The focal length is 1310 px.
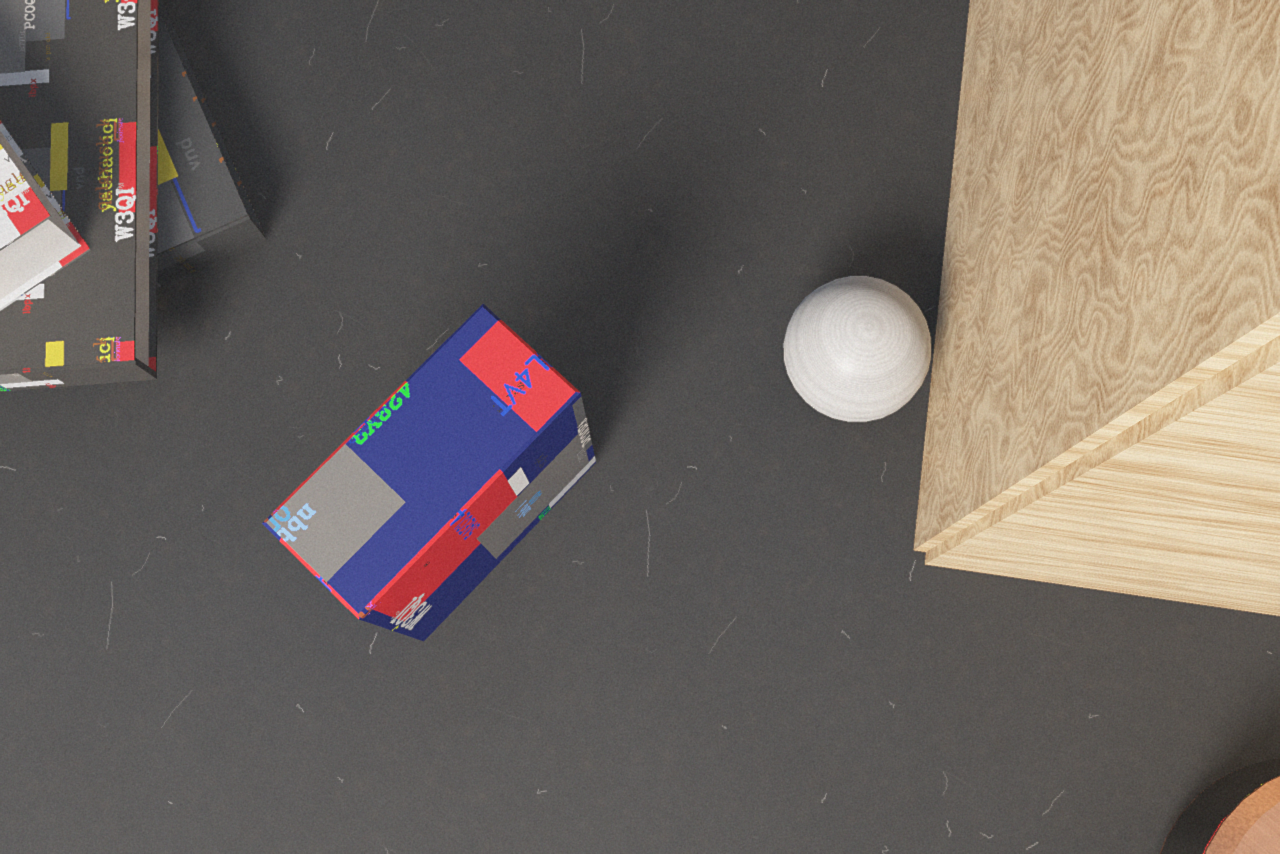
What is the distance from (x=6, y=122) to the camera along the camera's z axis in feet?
1.178

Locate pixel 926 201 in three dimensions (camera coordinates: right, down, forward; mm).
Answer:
(85, -67, 388)

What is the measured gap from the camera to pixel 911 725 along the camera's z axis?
355 millimetres

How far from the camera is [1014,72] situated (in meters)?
0.321

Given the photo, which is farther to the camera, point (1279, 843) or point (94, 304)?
point (94, 304)

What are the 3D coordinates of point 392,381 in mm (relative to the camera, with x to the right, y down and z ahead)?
(-72, -13, 378)

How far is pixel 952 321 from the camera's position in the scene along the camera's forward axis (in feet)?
1.167

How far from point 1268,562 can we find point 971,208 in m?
0.120

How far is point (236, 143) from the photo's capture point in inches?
15.52

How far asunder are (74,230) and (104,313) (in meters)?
0.025

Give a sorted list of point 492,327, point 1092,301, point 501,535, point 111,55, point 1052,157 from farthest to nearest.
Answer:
point 111,55, point 501,535, point 492,327, point 1052,157, point 1092,301

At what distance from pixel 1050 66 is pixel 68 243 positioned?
0.820ft

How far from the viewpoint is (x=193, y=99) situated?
37.8 centimetres

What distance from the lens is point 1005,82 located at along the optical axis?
12.99 inches

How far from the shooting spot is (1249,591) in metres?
0.328

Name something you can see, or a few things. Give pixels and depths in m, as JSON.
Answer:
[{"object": "box", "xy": [440, 480], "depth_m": 0.287}]

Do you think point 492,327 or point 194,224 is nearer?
point 492,327

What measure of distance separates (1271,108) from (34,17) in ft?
1.082
